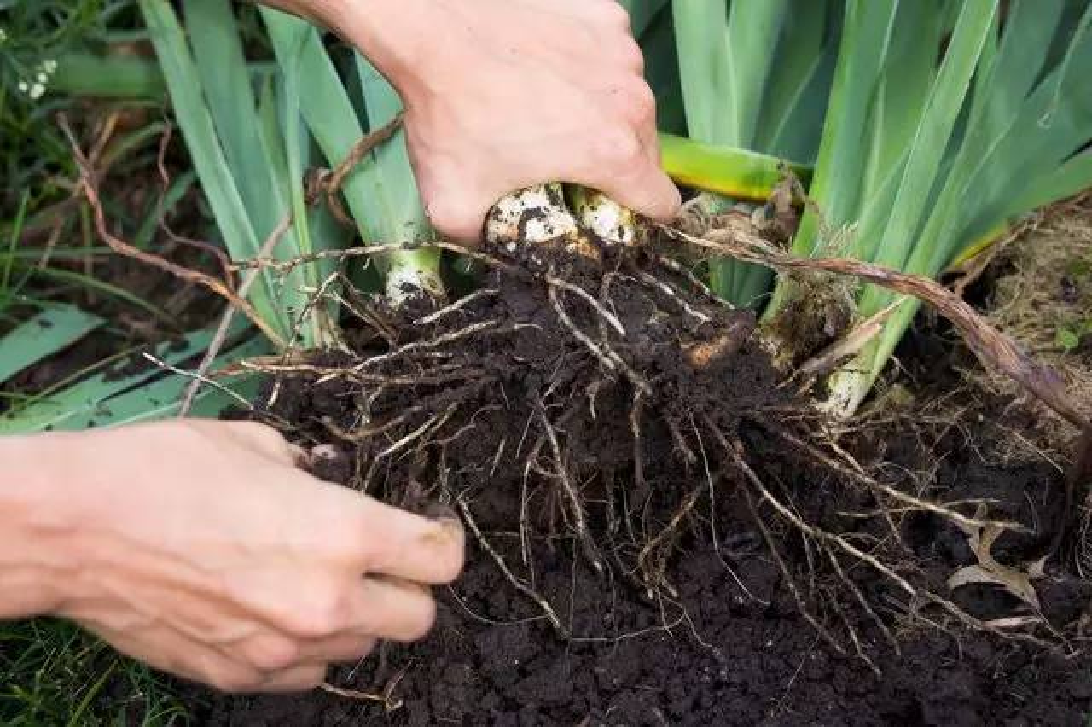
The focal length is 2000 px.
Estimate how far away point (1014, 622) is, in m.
0.809
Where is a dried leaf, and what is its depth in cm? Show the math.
Location: (992, 565)
Opposite edges: (959, 528), (1038, 606)
Apparent size = sqrt((1038 - 959)**2 + (606 - 528)**2) = 111 px
True size ~ 4.6 cm
Depth = focal length * true size / apparent size = 2000 * 4.6 / 111 = 82.9 cm
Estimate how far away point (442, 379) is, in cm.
82.4
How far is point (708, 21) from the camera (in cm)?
90.1
